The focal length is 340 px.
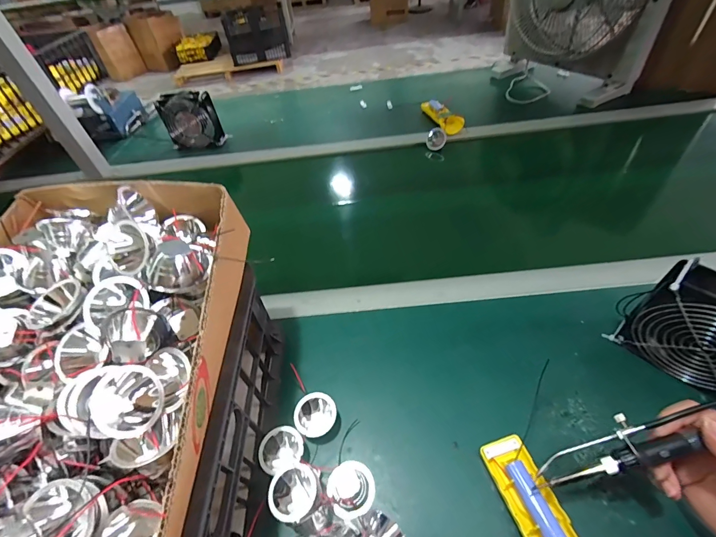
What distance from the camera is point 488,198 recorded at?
1303 millimetres

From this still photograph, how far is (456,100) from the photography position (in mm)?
1085

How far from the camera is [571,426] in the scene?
363 mm

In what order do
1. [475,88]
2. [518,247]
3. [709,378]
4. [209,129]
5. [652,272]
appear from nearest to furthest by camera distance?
[709,378]
[652,272]
[209,129]
[475,88]
[518,247]

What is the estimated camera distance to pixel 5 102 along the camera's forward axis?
753mm

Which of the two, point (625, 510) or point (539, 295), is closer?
point (625, 510)

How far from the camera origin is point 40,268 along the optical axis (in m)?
0.284

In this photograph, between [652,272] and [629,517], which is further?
[652,272]

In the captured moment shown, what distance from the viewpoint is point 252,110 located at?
0.933 m

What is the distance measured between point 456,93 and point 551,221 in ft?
1.694

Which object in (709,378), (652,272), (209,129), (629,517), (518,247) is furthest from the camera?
(518,247)

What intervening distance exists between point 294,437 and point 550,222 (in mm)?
1105

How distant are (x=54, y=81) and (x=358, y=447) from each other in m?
1.138

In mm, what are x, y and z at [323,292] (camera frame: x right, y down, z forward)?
(-52, 36, 514)

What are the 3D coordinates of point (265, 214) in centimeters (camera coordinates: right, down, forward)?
(-27.0, -15.8, 100.0)

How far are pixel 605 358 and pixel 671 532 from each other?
0.544 ft

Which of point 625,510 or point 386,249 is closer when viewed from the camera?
point 625,510

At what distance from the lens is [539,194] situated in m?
1.108

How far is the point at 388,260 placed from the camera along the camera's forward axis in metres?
1.088

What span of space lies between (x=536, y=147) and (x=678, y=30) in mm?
358

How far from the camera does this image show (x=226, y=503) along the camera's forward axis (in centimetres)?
28.1

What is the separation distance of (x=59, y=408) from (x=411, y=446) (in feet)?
1.019

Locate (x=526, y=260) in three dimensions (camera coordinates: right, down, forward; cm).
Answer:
(66.5, -3.1, 135.0)
